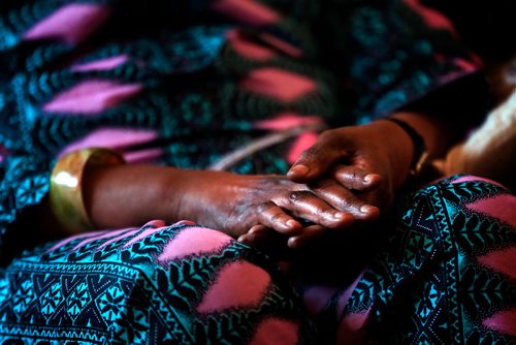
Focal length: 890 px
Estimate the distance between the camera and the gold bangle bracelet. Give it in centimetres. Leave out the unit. 79.9
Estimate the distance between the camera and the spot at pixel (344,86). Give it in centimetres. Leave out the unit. 104.4
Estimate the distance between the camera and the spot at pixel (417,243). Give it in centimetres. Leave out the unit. 68.9
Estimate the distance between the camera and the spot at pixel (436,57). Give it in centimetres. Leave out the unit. 96.1
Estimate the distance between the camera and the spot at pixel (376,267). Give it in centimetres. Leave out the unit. 70.3
